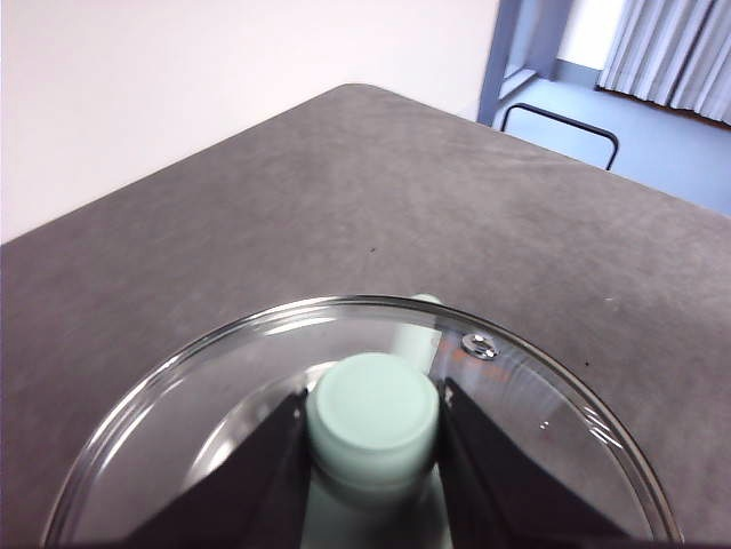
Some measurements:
The distance from the camera to the spot at pixel (456,420) comes out to 9.7 cm.
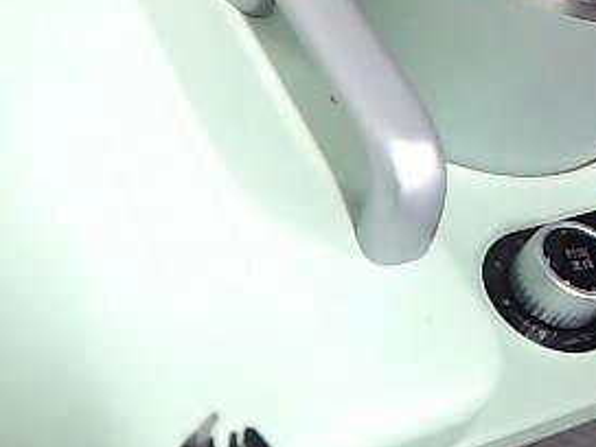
The distance from the camera to the spot at pixel (526,259) comes out to 34.7 cm.
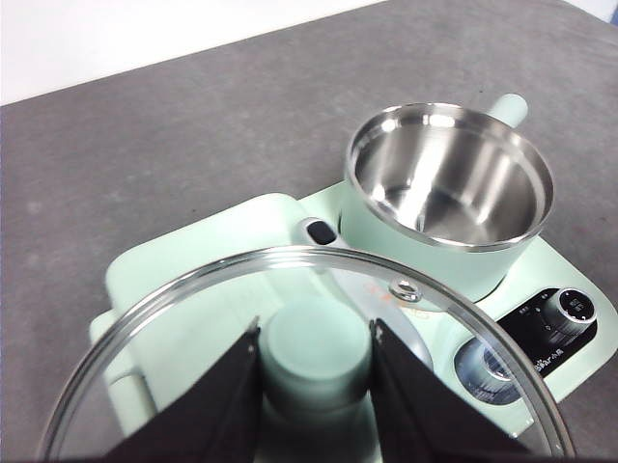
The distance from the camera to the spot at pixel (422,372) comes out to 8.9 cm.
